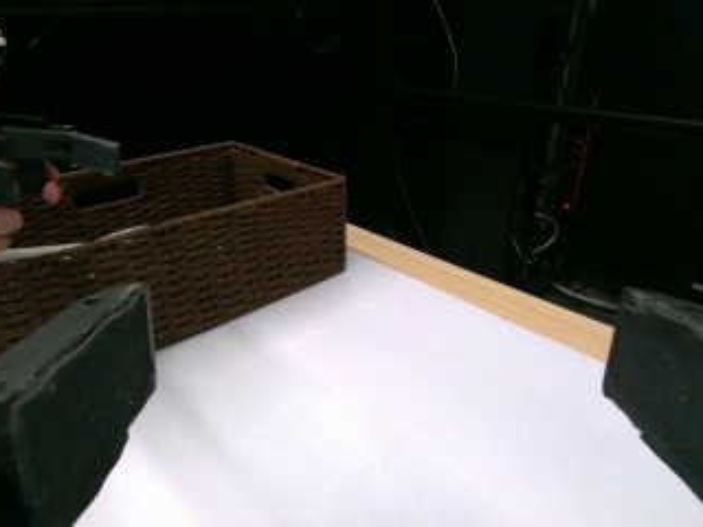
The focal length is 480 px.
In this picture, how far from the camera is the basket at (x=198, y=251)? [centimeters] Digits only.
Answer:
44.5
